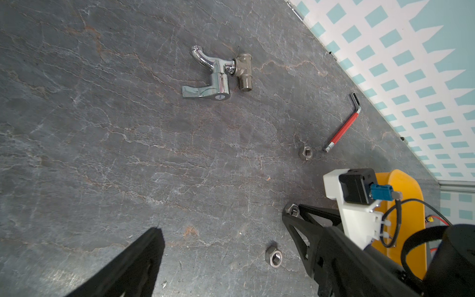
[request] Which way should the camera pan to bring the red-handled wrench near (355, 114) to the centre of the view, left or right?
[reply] right
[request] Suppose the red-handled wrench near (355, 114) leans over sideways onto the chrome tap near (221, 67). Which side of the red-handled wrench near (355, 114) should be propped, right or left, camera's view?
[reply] left
